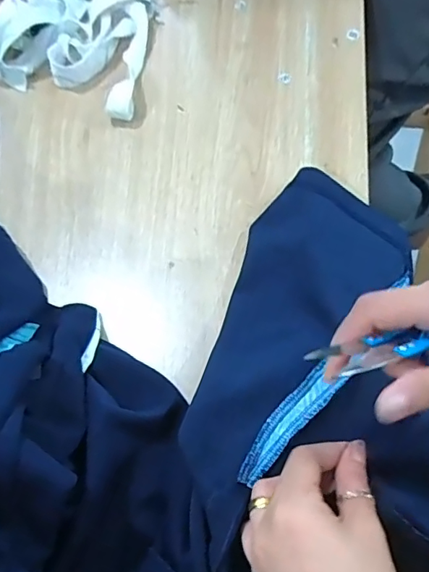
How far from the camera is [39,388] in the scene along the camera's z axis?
0.33 m

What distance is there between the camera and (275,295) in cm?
38.6

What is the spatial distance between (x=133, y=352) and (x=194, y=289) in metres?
0.07

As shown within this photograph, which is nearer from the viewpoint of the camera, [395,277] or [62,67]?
[395,277]

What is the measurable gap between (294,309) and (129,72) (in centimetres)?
26.7

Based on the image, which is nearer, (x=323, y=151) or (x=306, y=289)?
(x=306, y=289)

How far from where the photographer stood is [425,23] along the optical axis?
568 millimetres

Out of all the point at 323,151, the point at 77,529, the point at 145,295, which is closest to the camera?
the point at 77,529

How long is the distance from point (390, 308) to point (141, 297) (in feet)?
0.73

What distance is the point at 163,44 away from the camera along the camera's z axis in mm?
530

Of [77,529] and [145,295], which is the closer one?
[77,529]

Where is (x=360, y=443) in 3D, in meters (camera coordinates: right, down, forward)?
(0.084, 0.090, 0.273)

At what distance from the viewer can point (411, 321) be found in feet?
0.81

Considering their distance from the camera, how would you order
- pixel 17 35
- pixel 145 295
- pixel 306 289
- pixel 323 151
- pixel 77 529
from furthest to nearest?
pixel 17 35, pixel 323 151, pixel 145 295, pixel 306 289, pixel 77 529

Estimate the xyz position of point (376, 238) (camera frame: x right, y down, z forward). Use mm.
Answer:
(128, -33, 413)

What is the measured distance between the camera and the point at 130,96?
1.626 feet

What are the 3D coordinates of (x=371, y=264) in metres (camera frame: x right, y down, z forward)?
(0.123, -0.013, 0.404)

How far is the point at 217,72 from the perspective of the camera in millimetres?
514

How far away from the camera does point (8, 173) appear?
0.48 metres

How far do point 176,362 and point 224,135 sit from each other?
208 mm

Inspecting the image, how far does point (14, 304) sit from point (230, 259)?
16.7 cm

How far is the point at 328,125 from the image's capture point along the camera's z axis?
1.552ft

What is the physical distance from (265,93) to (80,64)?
16.5cm
